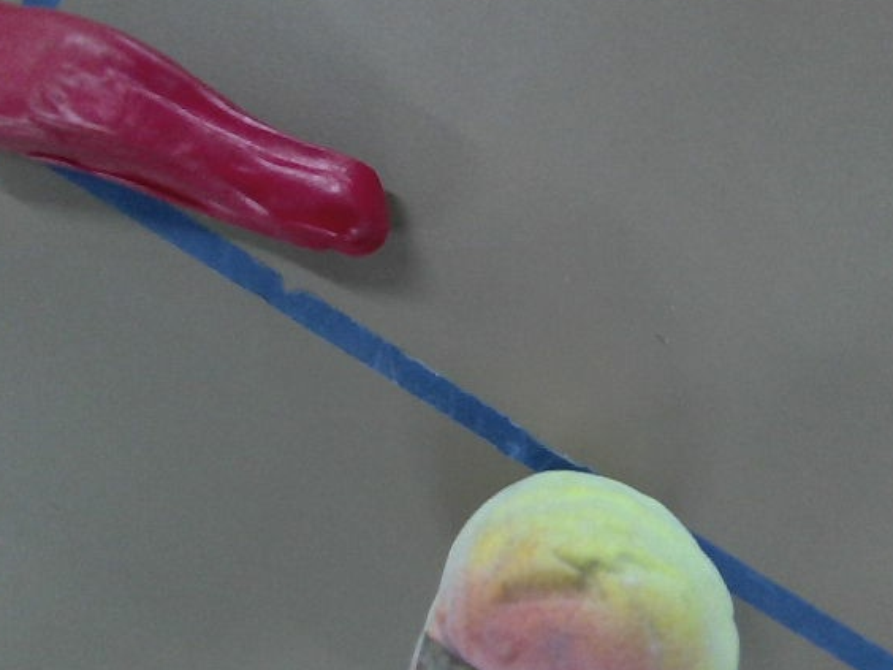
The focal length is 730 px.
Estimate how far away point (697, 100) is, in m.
0.20
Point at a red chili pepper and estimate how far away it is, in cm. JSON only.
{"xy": [54, 86], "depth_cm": 18.0}
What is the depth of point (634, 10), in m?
0.20
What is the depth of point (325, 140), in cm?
21.1
